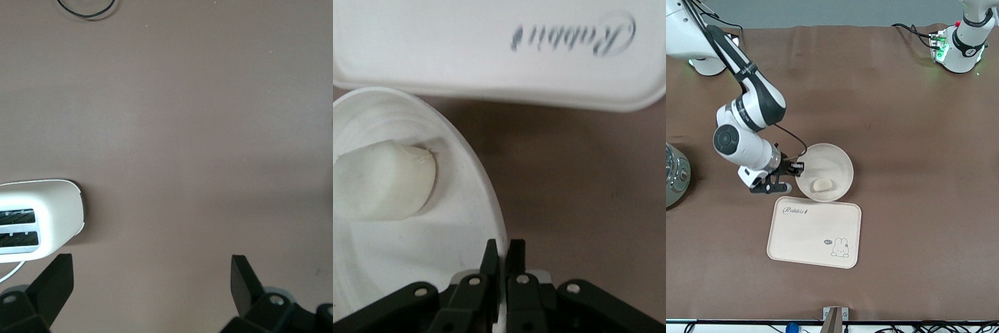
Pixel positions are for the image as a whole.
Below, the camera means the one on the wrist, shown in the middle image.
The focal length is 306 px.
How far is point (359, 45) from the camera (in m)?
0.26
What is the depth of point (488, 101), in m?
0.24
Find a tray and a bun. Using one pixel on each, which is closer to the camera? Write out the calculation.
Tray: at (500, 27), depth ~ 22.1 cm
Bun: at (385, 178), depth ~ 18.2 cm
Compare the depths: 18.2 < 22.1
Closer to the camera: bun
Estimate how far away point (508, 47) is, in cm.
22.2
